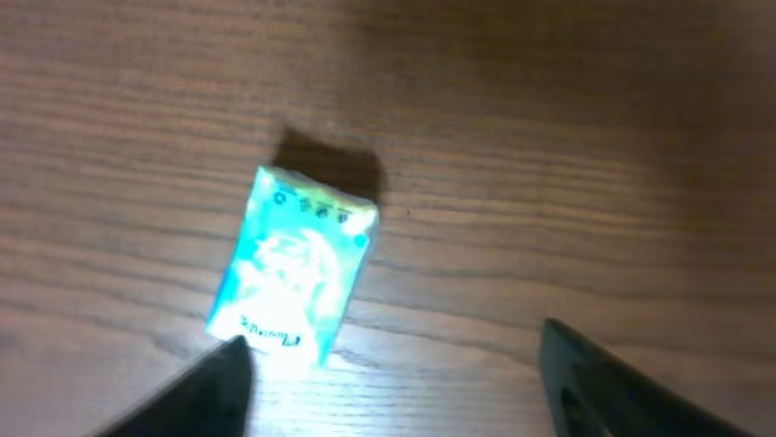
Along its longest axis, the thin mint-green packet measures 7.3 centimetres.
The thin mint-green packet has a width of 4.9 centimetres.
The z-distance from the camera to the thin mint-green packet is 15.4 centimetres.
